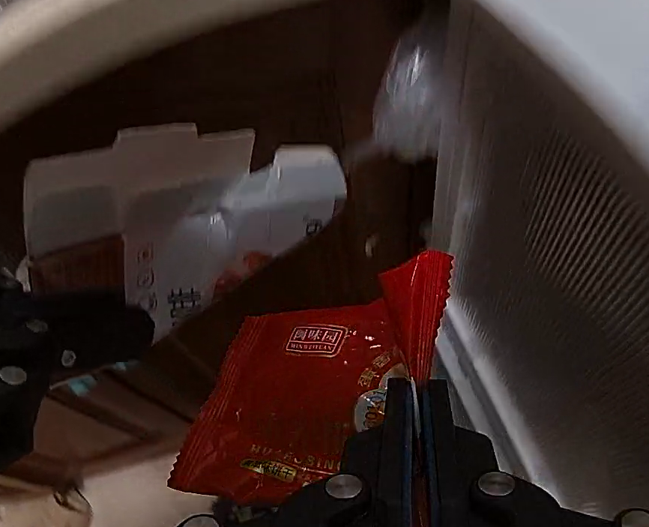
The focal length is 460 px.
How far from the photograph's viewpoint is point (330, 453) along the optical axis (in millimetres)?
119

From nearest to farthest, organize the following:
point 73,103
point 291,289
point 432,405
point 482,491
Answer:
point 482,491 < point 432,405 < point 73,103 < point 291,289

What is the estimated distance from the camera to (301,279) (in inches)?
18.84

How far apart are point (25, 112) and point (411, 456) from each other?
0.266 meters

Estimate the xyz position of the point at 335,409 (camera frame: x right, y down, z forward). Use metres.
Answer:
(0.002, 0.041, 0.128)

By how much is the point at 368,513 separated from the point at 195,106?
0.258 metres

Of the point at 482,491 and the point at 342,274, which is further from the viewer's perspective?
the point at 342,274

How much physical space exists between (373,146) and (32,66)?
24.6 centimetres

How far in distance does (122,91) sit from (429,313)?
0.219m

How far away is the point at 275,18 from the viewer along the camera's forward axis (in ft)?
0.764

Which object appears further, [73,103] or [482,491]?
[73,103]

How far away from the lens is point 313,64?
26.9cm

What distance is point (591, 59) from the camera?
125 mm

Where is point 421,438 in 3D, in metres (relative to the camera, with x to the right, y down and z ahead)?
(0.022, 0.041, 0.100)

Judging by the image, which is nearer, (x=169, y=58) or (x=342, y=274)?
(x=169, y=58)

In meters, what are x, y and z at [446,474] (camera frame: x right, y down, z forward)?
(0.023, 0.041, 0.082)

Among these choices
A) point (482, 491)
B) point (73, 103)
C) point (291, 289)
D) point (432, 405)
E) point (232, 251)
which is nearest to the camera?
point (482, 491)

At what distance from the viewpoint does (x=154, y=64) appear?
0.234 m

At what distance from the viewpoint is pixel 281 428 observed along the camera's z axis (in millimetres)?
129

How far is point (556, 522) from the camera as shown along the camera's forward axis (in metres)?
0.061

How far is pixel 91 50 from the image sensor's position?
20.5cm

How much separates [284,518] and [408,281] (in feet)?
0.277
